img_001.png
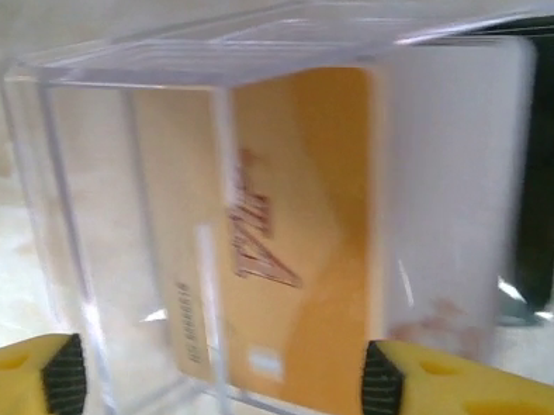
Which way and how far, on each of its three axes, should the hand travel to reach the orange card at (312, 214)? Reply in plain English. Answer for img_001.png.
About 1.8 cm to the right, 1.2 cm up and 2.9 cm forward.
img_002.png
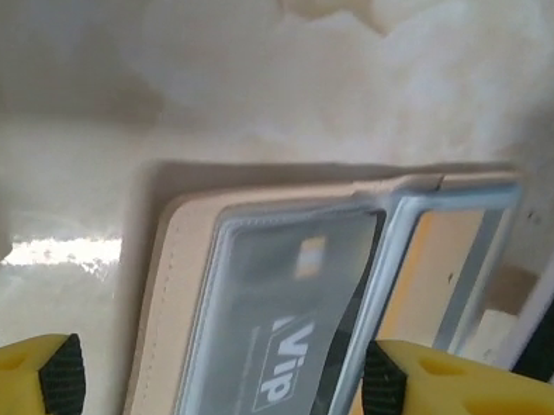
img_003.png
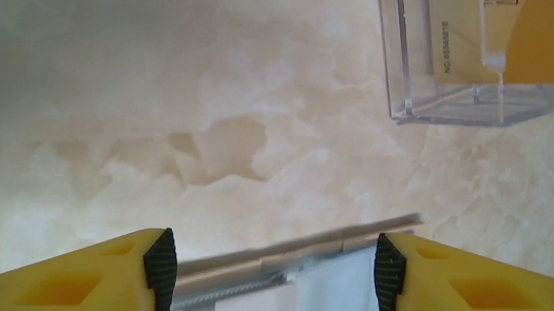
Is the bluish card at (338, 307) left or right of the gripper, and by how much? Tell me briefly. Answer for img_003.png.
Something like 2.9 cm to the right.
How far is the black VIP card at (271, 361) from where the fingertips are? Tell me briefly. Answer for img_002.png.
6.0 cm away.
